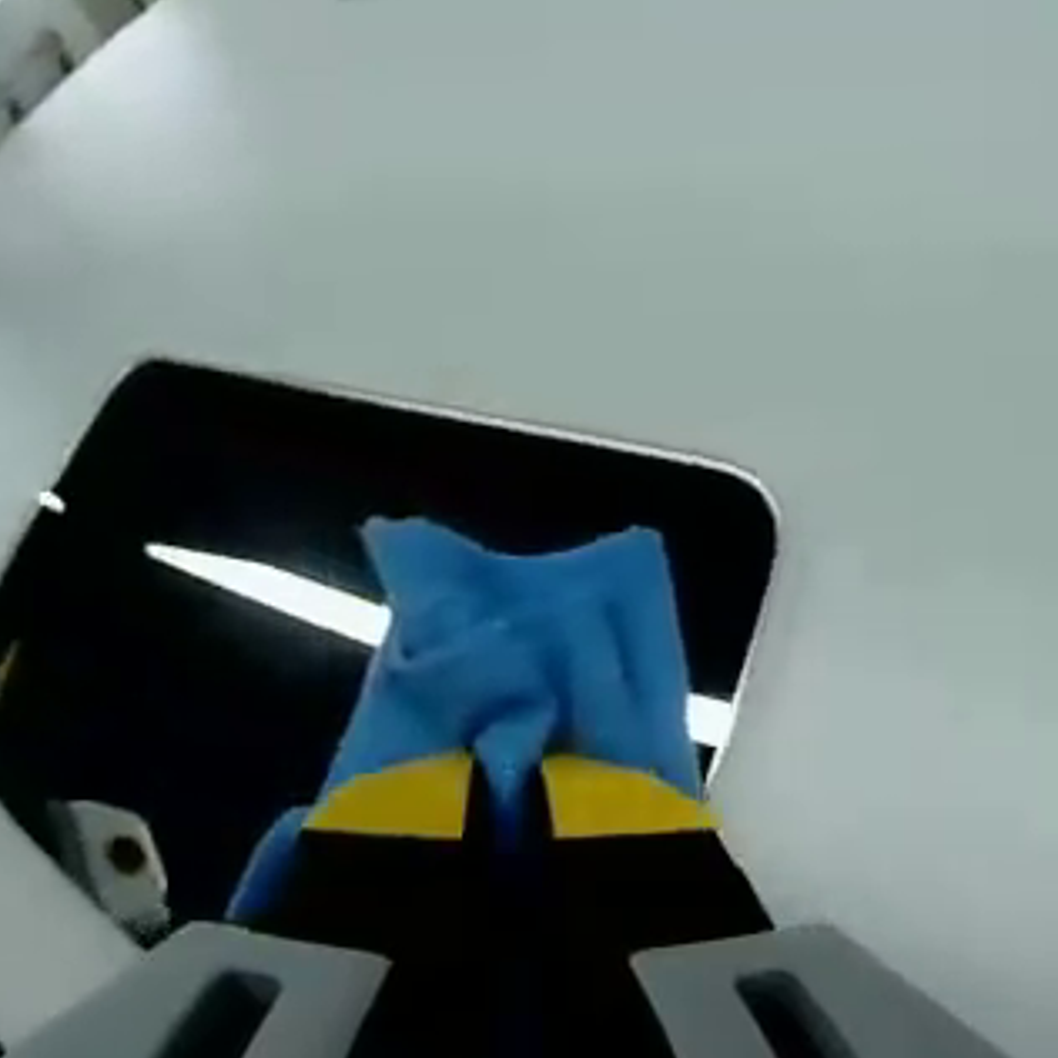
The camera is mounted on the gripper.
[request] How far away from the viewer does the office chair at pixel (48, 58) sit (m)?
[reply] Close to 3.585 m.
